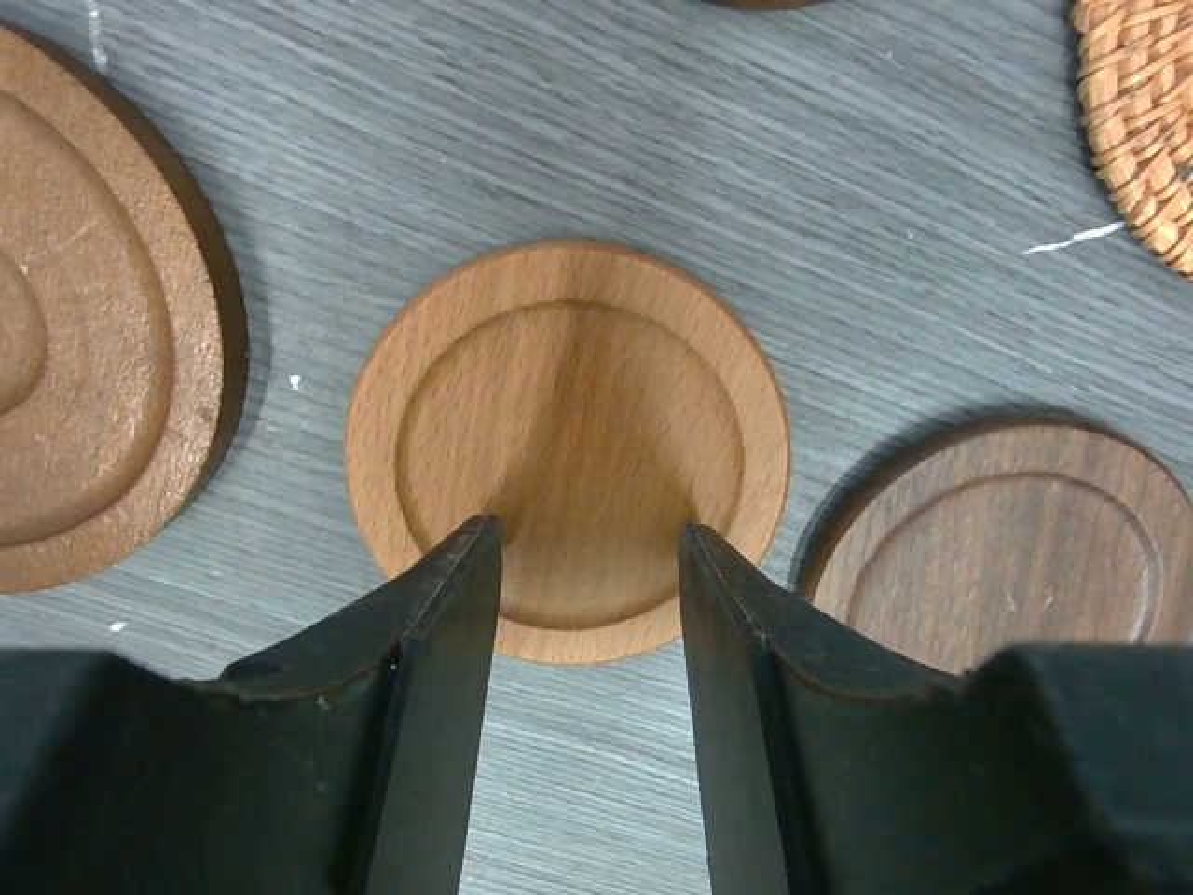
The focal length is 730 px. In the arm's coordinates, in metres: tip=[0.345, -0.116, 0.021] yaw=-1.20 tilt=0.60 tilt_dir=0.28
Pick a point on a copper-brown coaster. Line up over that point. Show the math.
Copper-brown coaster: at (1013, 532)
Going straight down, the gripper lands at: (584, 528)
Error right in the picture ≈ 0.091 m
Error up in the picture ≈ -0.001 m
Picture right, in the arm's axes = (cos(yaw), sin(yaw)) = (cos(-1.20), sin(-1.20)) = (0.362, -0.932)
Picture up, in the arm's axes = (-sin(yaw), cos(yaw)) = (0.932, 0.362)
Move = error right × picture right + error up × picture up = 0.091 × (0.362, -0.932) + (-0.001) × (0.932, 0.362) = (0.032, -0.085) m
Target = tip + move = (0.345, -0.116) + (0.032, -0.085) = (0.377, -0.201) m
Length of the move = √(0.032² + (-0.085)²) = 0.091 m
Lined up to begin with (within 0.02 m)? 0.091 ≥ 0.02, so no
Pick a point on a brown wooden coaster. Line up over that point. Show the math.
Brown wooden coaster: at (122, 312)
Going straight down, the gripper lands at: (584, 528)
Error right in the picture ≈ -0.085 m
Error up in the picture ≈ 0.045 m
Picture right, in the arm's axes = (cos(yaw), sin(yaw)) = (cos(-1.20), sin(-1.20)) = (0.362, -0.932)
Picture up, in the arm's axes = (-sin(yaw), cos(yaw)) = (0.932, 0.362)
Move = error right × picture right + error up × picture up = -0.085 × (0.362, -0.932) + 0.045 × (0.932, 0.362) = (0.011, 0.096) m
Target = tip + move = (0.345, -0.116) + (0.011, 0.096) = (0.356, -0.020) m
Length of the move = √(0.011² + 0.096²) = 0.097 m
Lined up to begin with (within 0.02 m)? 0.097 ≥ 0.02, so no
